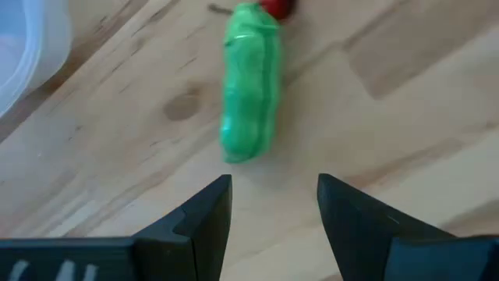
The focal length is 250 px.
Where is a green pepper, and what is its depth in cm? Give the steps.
Position in the image: (252, 44)
Edges: (225, 81), (280, 84)
Size in the image = √((280 − 225)² + (84 − 81)²) = 55 px
Actual size ≈ 3.0 cm
Distance from the camera = focal length × actual size / size in the image = 250 × 3.0 / 55 = 13.6 cm
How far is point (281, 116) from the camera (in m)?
0.158
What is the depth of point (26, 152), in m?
0.204
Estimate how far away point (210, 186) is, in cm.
9.1
